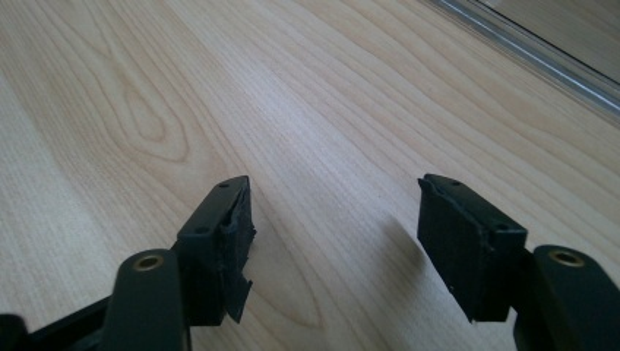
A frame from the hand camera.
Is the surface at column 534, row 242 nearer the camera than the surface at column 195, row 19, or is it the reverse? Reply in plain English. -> the surface at column 534, row 242
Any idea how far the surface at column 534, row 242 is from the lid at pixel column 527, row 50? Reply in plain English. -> Best guess: 10.2 cm.
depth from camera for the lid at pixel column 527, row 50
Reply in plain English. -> 15.9 cm, roughly.
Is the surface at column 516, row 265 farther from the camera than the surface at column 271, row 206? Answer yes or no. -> no
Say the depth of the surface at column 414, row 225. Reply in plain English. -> Somewhere near 11.4 cm.
